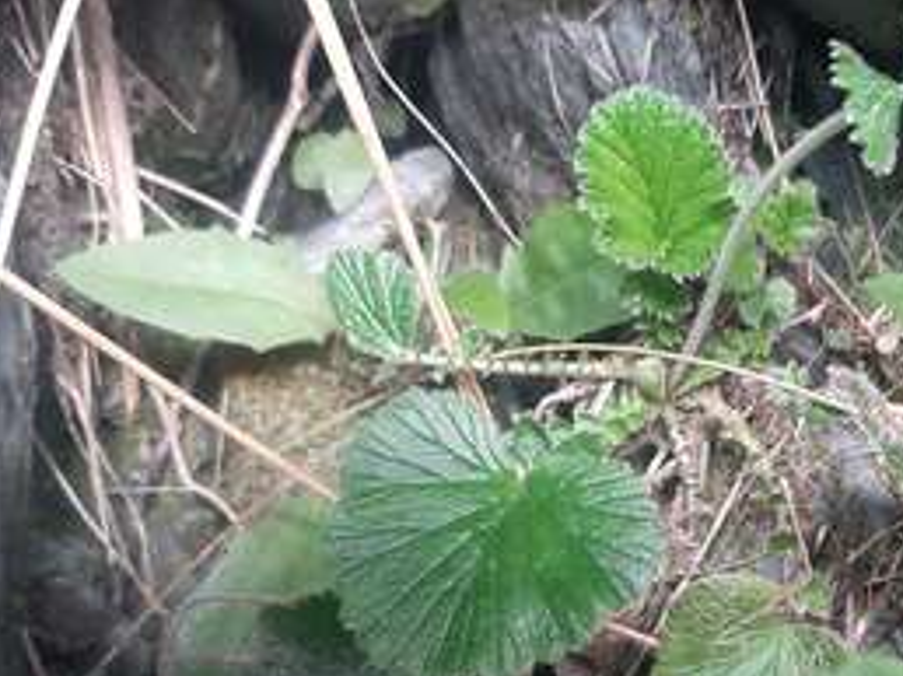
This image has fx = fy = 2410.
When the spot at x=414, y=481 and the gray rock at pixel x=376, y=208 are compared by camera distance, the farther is the gray rock at pixel x=376, y=208.
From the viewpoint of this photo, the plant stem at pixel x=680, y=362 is 37.1 cm away.
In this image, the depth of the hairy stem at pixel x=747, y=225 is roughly 36.3 cm.
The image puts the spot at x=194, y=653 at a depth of 35.9 cm.
